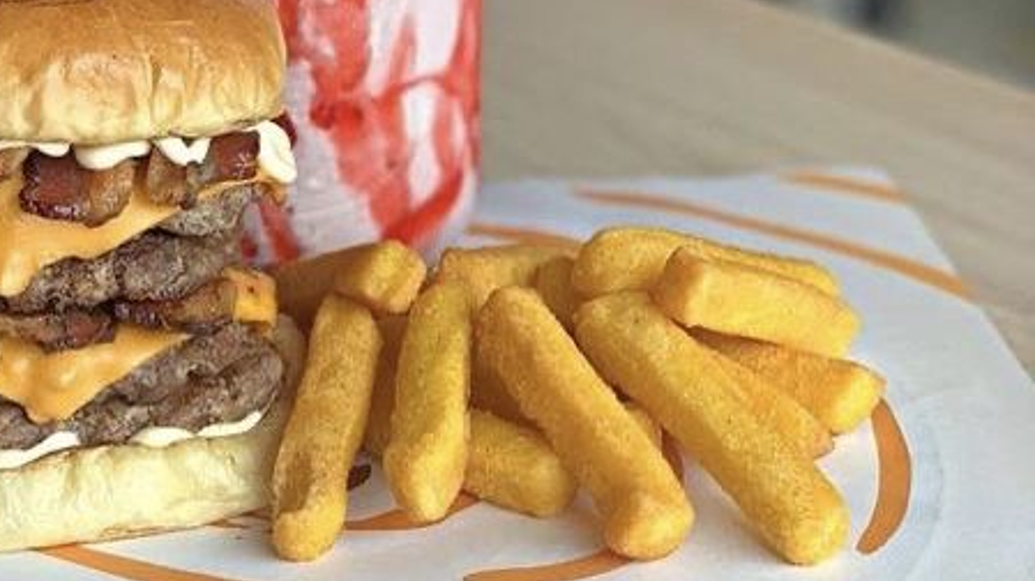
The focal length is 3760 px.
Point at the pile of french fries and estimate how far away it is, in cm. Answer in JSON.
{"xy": [572, 388], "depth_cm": 82.8}
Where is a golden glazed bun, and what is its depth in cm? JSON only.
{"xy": [42, 33], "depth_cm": 82.0}
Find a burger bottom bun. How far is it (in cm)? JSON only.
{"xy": [65, 487], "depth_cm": 83.7}
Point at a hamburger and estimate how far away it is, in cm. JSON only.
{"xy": [47, 229], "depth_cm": 82.9}
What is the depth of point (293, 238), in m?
0.965
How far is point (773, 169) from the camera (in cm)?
105.3
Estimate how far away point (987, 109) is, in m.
1.093
